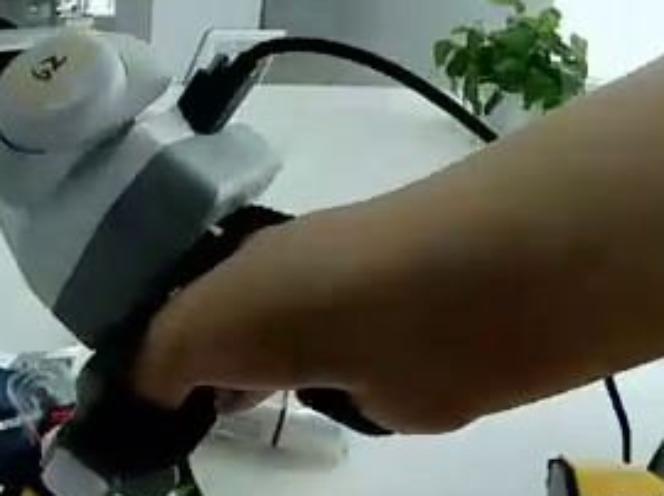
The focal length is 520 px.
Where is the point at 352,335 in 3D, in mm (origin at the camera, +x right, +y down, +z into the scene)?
(5, 19, 110)

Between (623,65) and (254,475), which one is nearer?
(254,475)

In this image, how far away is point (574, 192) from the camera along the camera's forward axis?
94mm

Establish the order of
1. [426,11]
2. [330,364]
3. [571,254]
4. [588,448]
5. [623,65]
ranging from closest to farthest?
[571,254] < [330,364] < [588,448] < [623,65] < [426,11]

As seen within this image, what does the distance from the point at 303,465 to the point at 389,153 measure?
689mm

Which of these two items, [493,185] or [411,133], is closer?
[493,185]

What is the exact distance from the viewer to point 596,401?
0.359 m

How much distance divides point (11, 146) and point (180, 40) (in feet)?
10.038

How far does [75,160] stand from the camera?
12.0 centimetres

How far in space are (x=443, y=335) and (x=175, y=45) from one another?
310.9 cm

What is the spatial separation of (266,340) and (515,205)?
0.062 m

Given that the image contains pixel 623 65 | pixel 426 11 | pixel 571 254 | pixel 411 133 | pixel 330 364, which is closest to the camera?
pixel 571 254

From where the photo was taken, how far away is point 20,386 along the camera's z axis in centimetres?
27.2

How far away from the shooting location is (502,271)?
9.9 centimetres

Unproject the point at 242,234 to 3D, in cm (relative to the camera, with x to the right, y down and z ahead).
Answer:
(-2.4, -0.4, 13.5)

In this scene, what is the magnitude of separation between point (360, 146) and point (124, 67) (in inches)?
31.50

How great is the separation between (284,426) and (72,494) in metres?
0.141

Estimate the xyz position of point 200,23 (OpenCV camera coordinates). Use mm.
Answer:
(-766, -1357, 2845)

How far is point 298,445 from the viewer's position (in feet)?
0.911

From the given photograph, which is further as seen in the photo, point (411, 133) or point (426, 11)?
point (426, 11)

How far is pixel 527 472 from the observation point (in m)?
0.290

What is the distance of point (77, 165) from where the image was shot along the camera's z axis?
12.1 centimetres

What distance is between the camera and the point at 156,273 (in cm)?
12.8
